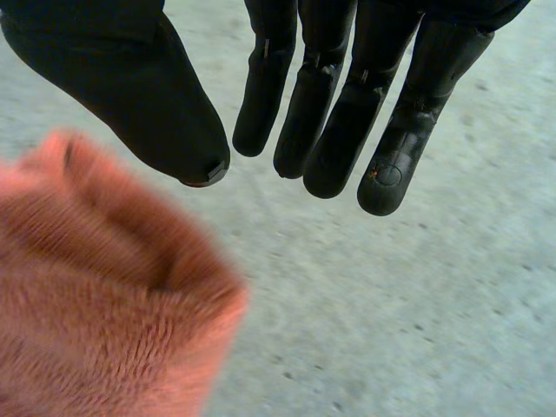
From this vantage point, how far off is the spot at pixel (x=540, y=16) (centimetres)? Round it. The camera is separated from the spot at pixel (x=540, y=16) by 49 cm.
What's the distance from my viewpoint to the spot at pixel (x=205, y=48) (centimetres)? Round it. The range from the camera to the spot at pixel (x=205, y=48) is 48 cm.
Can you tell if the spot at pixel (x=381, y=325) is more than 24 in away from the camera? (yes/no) no
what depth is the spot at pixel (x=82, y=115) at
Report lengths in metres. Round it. From where the picture was taken, the spot at pixel (x=82, y=115) is about 0.47 m away.
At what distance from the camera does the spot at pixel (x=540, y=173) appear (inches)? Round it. Along the camera's viewing axis, the spot at pixel (x=540, y=173) is 18 in out.
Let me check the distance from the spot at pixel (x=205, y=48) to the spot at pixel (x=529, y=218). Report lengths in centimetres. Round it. A string stretched from the spot at pixel (x=205, y=48) to the spot at pixel (x=529, y=218) would measure 50 cm.
